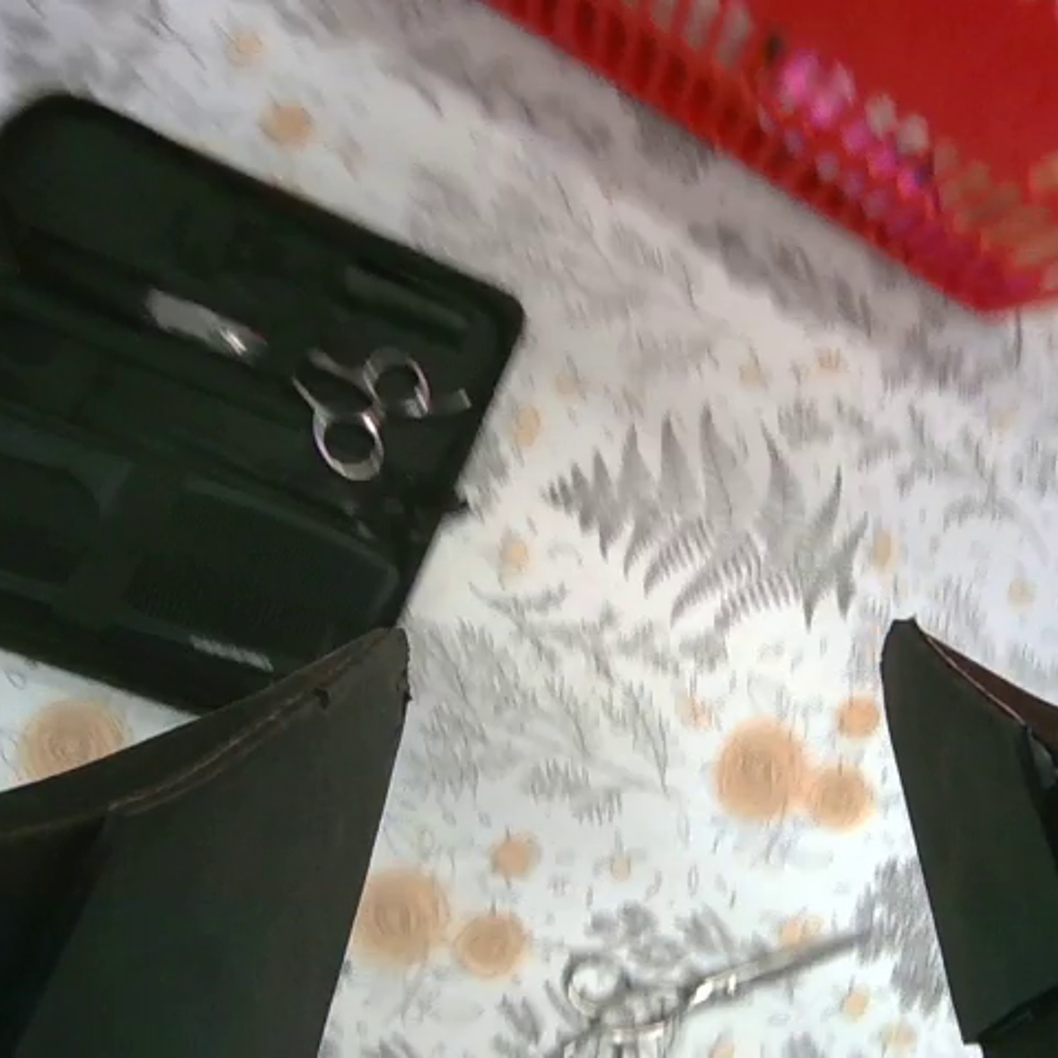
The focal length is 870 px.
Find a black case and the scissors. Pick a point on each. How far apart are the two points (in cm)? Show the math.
Black case: at (155, 538), depth ≈ 34.1 cm
Scissors: at (384, 364), depth ≈ 36.8 cm
Difference in the image plane ≈ 11.1 cm
Depth difference = 36.8 − 34.1 = 2.7 cm
Straight-line distance = √(difference in the image plane² + depth difference²) = √(11.1² + 2.7²) = 11.4 cm
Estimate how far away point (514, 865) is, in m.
0.379
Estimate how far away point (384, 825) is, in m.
0.368
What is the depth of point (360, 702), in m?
0.122
